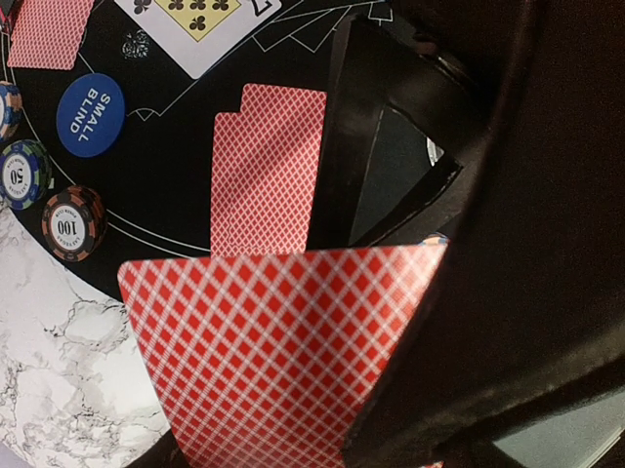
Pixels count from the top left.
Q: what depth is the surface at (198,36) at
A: 14.5cm.
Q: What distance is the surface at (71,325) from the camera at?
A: 18.4cm.
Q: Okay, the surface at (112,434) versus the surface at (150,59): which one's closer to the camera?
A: The surface at (150,59).
